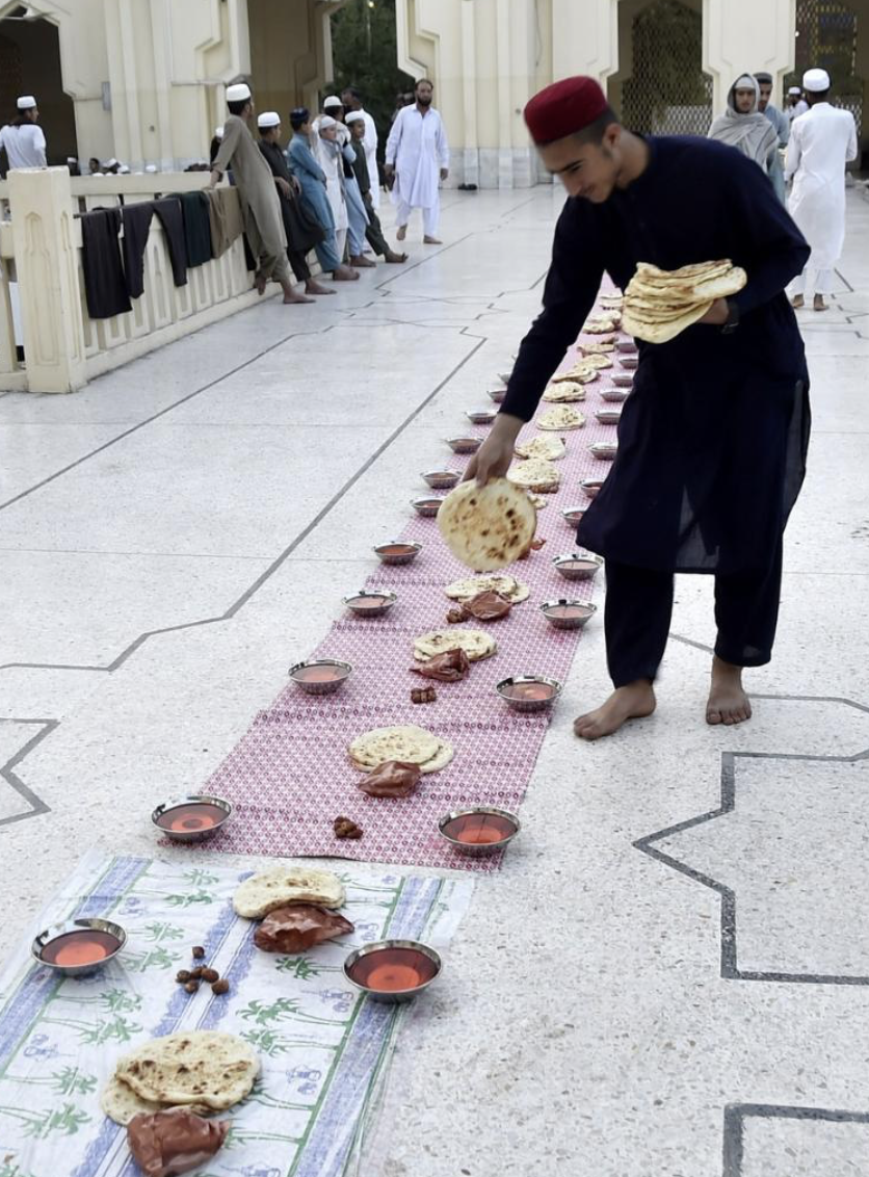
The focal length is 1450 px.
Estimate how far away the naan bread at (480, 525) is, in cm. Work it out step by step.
Endpoints: (436, 521), (537, 521)
Actual size ≈ 24.3 cm
Apparent size = 537 - 436 = 101 px
Distance = focal length * actual size / apparent size = 1450 * 24.3 / 101 = 348.9 cm
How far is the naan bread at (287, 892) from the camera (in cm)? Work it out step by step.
Endpoints: (232, 898), (342, 884)
Actual size ≈ 21.8 cm
Apparent size = sqrt((342 - 232)^2 + (898 - 884)^2) = 111 px
Distance = focal length * actual size / apparent size = 1450 * 21.8 / 111 = 284.8 cm
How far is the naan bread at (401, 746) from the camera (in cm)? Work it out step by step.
Endpoints: (348, 750), (443, 747)
Actual size ≈ 23.0 cm
Apparent size = sqrt((443 - 348)^2 + (750 - 747)^2) = 95 px
Distance = focal length * actual size / apparent size = 1450 * 23.0 / 95 = 351.1 cm
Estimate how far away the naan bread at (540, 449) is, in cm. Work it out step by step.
Endpoints: (517, 444), (565, 448)
Actual size ≈ 21.6 cm
Apparent size = sqrt((565 - 517)^2 + (448 - 444)^2) = 48 px
Distance = focal length * actual size / apparent size = 1450 * 21.6 / 48 = 652.5 cm
